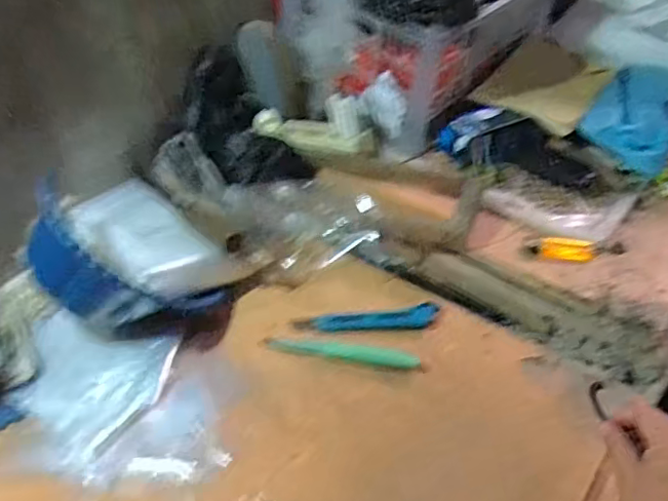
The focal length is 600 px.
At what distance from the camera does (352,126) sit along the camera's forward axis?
838 mm

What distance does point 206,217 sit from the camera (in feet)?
2.380

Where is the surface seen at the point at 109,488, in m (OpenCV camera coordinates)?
(-0.210, 0.222, 0.559)

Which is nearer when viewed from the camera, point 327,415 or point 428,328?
point 327,415

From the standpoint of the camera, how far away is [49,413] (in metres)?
0.624

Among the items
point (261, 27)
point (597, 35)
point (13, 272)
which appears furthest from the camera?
point (597, 35)

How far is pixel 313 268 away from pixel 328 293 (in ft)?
0.150

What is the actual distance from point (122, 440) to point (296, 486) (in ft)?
0.606

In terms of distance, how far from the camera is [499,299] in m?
0.709

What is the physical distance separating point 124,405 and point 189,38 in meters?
0.499

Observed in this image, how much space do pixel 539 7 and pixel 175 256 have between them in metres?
0.771

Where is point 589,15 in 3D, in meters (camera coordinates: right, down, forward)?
(0.431, -0.396, 1.011)

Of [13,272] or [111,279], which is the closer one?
[111,279]

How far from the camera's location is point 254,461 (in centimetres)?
57.0

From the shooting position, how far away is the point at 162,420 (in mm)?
609

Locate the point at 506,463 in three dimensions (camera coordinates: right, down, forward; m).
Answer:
(0.157, 0.193, 0.543)

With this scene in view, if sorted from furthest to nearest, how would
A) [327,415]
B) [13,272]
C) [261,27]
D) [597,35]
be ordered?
[597,35], [261,27], [13,272], [327,415]

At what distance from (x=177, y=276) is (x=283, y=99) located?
0.376 m

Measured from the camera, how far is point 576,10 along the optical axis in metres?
1.040

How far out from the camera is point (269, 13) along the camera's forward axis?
2.966 feet

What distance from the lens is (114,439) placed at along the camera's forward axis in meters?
0.599

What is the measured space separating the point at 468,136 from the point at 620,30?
1.174 feet
